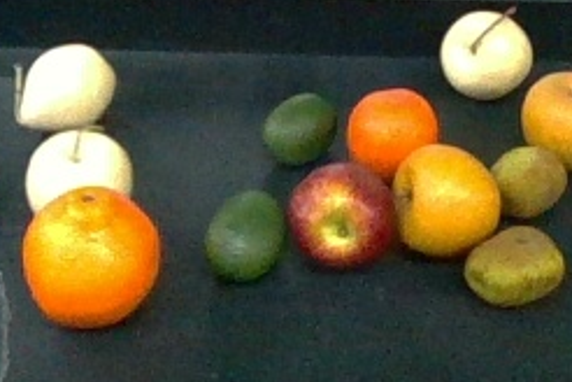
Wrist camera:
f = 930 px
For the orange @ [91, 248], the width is 9.2 centimetres.
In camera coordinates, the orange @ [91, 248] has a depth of 62.6 centimetres.
